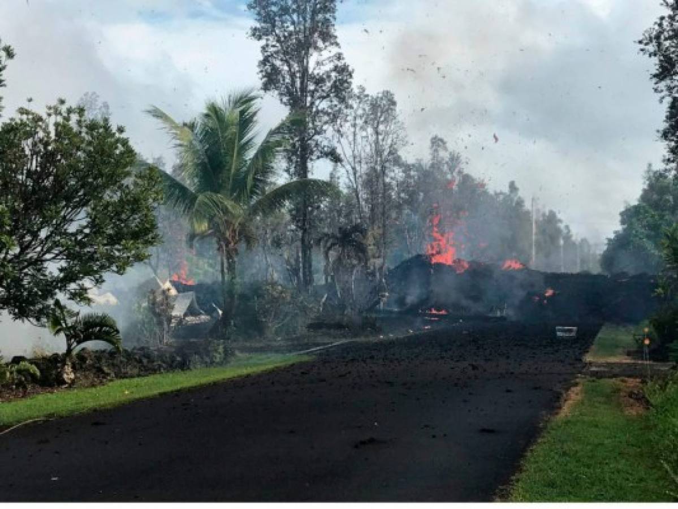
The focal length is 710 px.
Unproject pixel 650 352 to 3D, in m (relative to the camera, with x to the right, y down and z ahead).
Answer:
(8.47, 2.67, 19.23)

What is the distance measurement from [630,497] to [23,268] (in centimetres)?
1249

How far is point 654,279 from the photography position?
42.8 meters

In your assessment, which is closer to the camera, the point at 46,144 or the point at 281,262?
the point at 46,144

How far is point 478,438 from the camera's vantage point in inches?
379

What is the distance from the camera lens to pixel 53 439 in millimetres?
10070

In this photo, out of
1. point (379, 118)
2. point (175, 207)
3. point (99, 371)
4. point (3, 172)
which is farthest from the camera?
point (379, 118)

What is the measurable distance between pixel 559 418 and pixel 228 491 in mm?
5876

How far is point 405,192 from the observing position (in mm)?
63906

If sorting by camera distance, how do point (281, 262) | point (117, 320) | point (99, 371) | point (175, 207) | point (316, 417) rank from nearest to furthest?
point (316, 417)
point (99, 371)
point (175, 207)
point (117, 320)
point (281, 262)

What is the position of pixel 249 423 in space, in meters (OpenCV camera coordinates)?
(-1.37, 2.58, 10.81)

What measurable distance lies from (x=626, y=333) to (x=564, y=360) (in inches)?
459

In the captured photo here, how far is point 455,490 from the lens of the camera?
23.3 ft

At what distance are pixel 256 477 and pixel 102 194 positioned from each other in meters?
9.57

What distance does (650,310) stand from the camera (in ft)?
134

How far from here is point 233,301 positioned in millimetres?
27109

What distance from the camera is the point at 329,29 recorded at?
40594mm

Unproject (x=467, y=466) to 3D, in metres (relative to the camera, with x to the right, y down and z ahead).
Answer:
(1.48, 2.44, 8.10)

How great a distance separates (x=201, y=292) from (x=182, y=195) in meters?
18.9

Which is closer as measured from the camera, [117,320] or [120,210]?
[120,210]

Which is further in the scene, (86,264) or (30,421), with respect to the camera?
(86,264)

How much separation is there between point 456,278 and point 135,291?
2136 centimetres

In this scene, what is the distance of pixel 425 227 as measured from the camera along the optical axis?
77.9m
